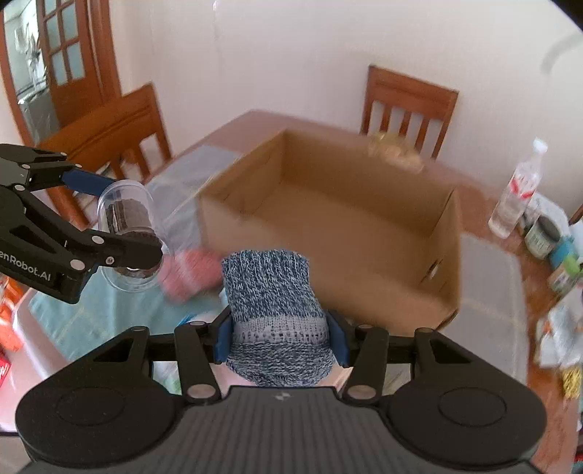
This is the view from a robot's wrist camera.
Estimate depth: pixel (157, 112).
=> 64.3 cm.
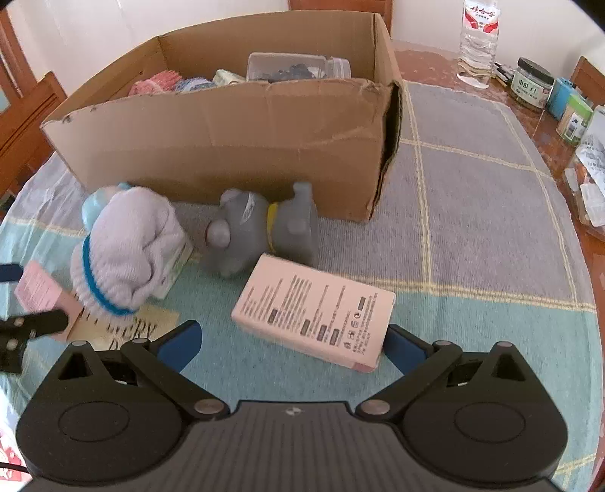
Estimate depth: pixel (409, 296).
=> 15.8 cm.
